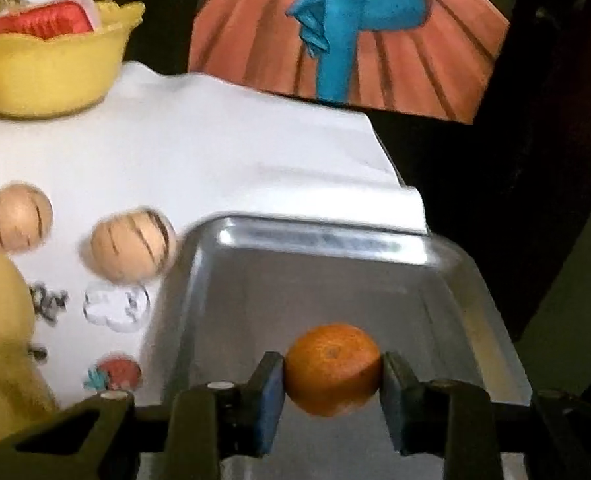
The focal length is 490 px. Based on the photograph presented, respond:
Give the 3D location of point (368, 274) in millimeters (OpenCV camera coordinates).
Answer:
(50, 24, 338)

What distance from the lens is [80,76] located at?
42.8cm

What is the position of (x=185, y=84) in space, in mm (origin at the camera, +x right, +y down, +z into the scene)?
(-140, -194, 584)

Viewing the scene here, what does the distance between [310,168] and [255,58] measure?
46.1 cm

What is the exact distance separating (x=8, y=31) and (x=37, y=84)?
8.4cm

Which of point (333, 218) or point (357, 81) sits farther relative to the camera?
point (357, 81)

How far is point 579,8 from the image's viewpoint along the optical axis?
2.613 feet

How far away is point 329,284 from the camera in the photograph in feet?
1.060

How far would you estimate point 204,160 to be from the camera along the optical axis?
43.8cm

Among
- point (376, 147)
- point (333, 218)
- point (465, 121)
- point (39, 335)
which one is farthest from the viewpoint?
point (465, 121)

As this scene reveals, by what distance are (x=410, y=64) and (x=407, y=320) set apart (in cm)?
71.8

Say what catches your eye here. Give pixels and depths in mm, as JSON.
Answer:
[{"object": "metal tray", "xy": [327, 288], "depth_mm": 319}, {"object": "orange", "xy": [333, 369], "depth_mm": 137}]

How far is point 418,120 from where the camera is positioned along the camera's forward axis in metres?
0.967

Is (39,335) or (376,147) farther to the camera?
(376,147)

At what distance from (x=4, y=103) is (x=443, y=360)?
450mm

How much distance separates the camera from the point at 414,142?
0.996m

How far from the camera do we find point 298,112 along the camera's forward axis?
0.580 m

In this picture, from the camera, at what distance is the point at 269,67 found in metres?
0.854
